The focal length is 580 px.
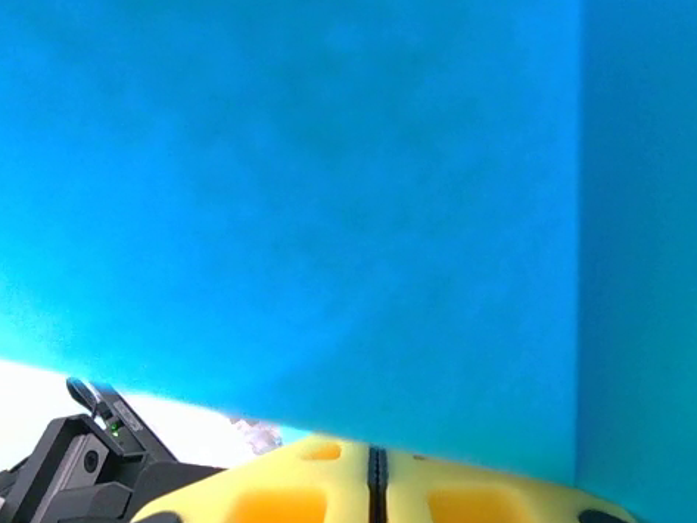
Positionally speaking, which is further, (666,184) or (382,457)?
(382,457)

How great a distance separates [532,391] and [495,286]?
0.014m

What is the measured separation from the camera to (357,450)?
0.079 meters

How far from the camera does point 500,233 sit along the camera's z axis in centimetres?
6.0

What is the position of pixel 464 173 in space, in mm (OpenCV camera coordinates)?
(12, -9, 58)

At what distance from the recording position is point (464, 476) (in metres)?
0.072

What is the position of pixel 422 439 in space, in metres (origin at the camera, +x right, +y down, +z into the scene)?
(0.009, 0.022, 0.073)

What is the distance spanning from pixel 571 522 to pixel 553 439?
0.035ft

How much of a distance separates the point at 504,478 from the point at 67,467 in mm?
131

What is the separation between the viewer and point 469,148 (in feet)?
0.185

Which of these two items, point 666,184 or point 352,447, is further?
point 352,447

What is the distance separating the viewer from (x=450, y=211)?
6.0 cm

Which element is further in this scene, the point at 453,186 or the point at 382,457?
the point at 382,457

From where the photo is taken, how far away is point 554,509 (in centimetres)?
6.4

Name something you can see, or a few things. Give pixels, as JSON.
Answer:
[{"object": "paper", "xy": [276, 142]}]

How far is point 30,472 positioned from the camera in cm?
15.4

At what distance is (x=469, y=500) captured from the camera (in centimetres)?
7.1
